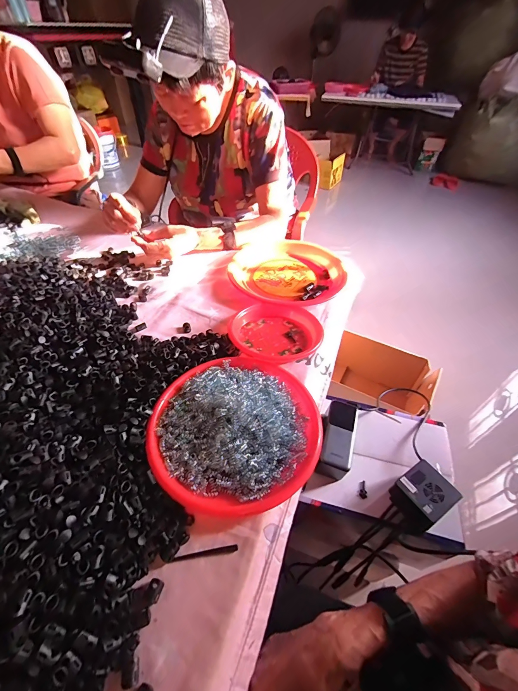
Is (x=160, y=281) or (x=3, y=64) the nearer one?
(x=160, y=281)

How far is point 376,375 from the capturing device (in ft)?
3.633

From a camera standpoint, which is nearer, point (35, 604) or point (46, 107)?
point (35, 604)

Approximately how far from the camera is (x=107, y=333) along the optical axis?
0.516m

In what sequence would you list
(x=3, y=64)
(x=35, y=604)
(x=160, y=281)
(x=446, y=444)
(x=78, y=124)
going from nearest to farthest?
(x=35, y=604)
(x=446, y=444)
(x=160, y=281)
(x=3, y=64)
(x=78, y=124)

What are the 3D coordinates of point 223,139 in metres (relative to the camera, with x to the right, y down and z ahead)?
(-0.090, -0.518, 0.773)

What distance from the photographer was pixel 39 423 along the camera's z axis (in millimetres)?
393

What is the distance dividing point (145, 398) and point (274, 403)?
0.184 metres

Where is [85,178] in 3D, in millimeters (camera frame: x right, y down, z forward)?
(-653, -630, 1157)

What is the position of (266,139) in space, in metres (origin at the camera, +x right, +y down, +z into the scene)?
(0.019, -0.495, 0.735)

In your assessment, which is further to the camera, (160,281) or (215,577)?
(160,281)

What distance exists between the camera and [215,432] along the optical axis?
40.1 cm

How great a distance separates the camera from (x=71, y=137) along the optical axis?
1.006 metres

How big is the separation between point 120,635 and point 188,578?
70mm

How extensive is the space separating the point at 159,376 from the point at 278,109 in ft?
2.241

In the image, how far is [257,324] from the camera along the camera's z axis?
0.583 metres

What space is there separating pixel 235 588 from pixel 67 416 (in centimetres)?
30.4

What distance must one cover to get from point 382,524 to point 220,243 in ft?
2.169

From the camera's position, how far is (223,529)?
1.140 ft

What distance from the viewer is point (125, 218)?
65.7 cm

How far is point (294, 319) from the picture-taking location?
1.927 ft

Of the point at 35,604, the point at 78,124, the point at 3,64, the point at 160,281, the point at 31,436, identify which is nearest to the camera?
the point at 35,604

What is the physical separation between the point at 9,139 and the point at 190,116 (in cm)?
77.3
